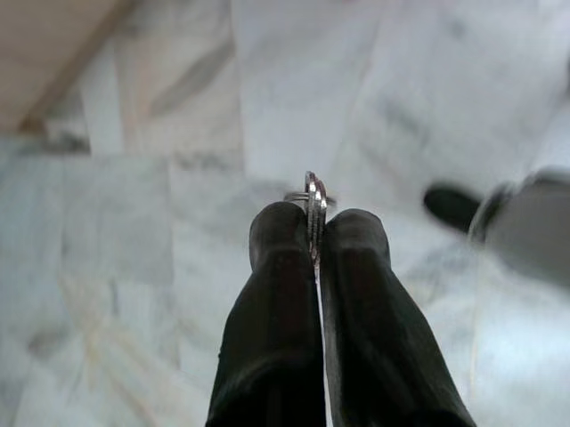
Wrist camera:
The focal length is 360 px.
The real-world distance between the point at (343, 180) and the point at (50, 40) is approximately 678 millimeters.
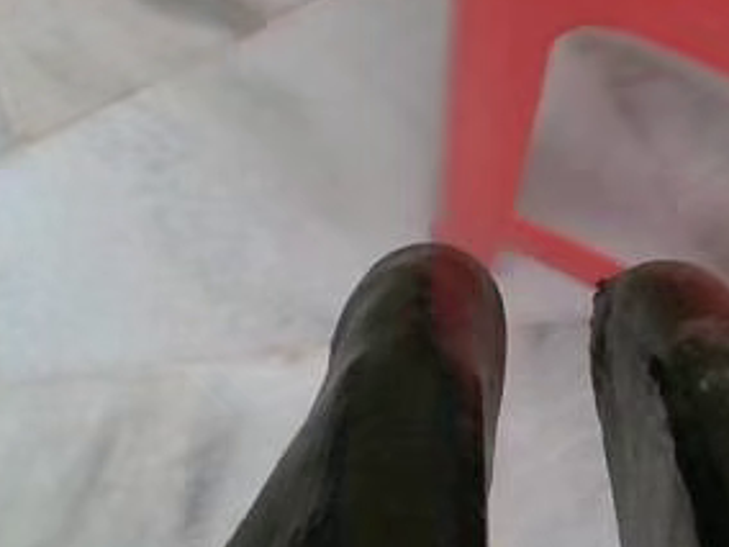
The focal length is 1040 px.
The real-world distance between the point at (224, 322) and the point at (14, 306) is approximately 166 millimeters.
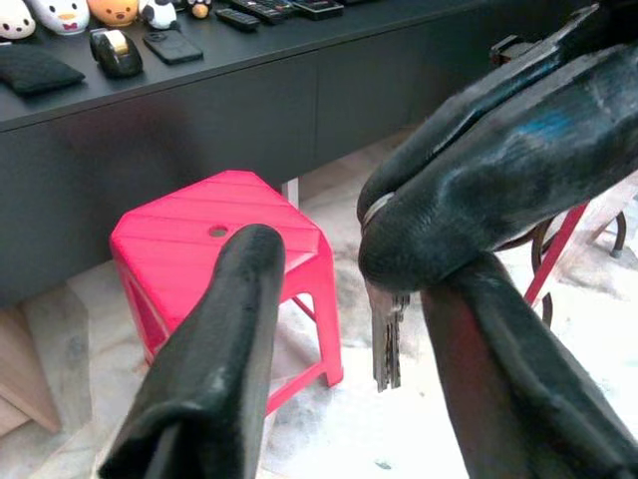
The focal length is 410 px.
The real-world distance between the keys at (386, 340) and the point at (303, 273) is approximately 491 millimeters.
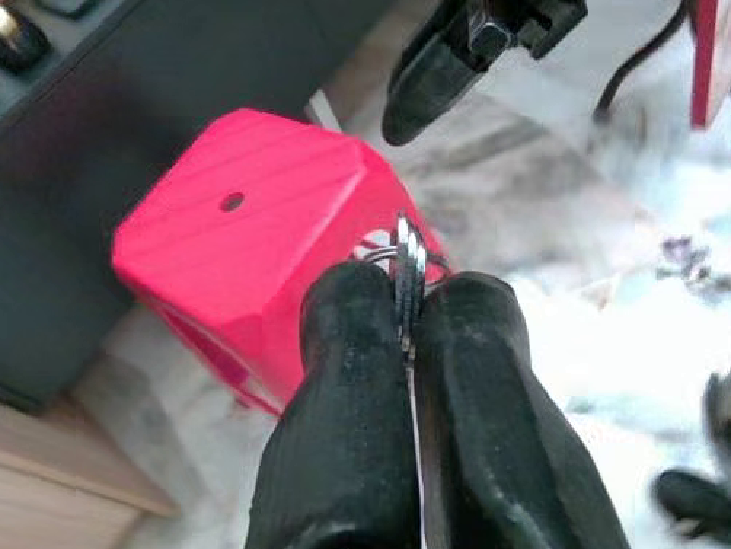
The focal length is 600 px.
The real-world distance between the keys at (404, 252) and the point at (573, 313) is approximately 896 millimeters.
